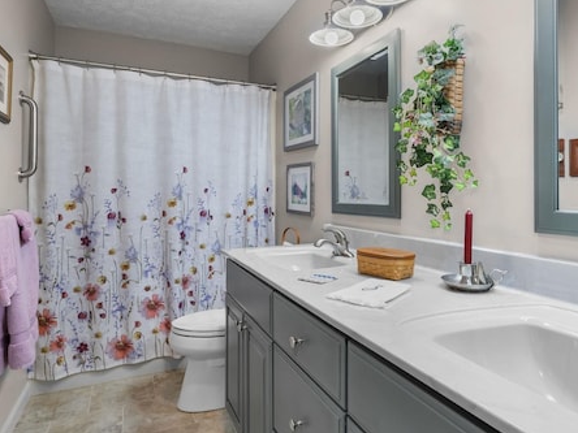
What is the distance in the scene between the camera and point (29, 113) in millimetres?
2088

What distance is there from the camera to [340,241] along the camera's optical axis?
1.80m

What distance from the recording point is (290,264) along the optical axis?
73.5 inches

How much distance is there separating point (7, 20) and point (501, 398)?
234 centimetres

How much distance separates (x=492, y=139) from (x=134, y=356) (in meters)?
2.38

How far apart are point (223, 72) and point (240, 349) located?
97.6 inches

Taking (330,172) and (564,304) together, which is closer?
(564,304)

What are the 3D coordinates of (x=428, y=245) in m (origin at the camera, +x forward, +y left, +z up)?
(1.39, -0.51, -0.10)

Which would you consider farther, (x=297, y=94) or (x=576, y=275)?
(x=297, y=94)

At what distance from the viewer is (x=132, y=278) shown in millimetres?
2491

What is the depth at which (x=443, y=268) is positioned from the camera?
133cm

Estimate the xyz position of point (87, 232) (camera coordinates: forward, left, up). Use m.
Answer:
(2.38, 1.19, -0.09)

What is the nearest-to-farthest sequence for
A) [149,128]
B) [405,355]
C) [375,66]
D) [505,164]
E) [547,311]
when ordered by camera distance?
[405,355] < [547,311] < [505,164] < [375,66] < [149,128]

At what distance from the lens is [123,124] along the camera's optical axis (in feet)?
8.03

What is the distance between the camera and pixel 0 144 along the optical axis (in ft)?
5.87

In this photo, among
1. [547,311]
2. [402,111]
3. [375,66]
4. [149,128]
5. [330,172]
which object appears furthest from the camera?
[149,128]

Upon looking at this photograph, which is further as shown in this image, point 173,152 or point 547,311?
point 173,152

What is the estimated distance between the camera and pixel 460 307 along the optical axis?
0.93m

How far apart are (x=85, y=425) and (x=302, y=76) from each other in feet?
7.36

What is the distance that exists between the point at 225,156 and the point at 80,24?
1.47 m

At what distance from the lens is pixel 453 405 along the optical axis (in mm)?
577

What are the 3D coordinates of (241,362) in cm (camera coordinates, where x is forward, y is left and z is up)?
(166, 19, -61)

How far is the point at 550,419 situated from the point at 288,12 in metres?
2.66
